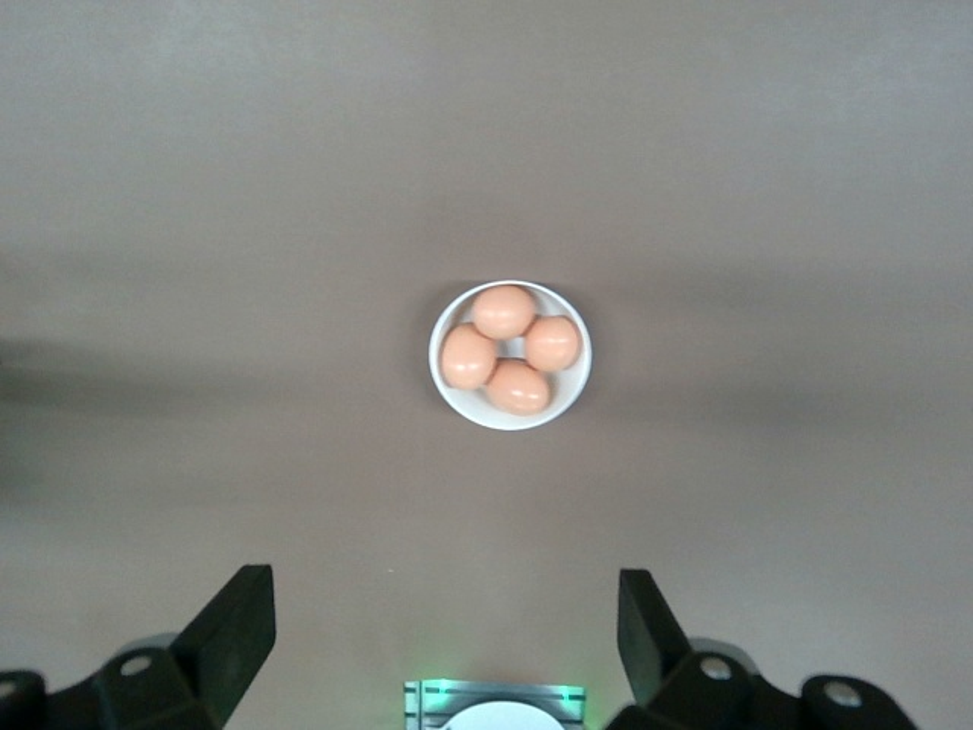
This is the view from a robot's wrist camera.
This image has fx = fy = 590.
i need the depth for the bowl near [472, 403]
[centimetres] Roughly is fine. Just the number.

46

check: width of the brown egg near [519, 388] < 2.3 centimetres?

No

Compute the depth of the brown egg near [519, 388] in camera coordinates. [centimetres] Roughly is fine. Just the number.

45

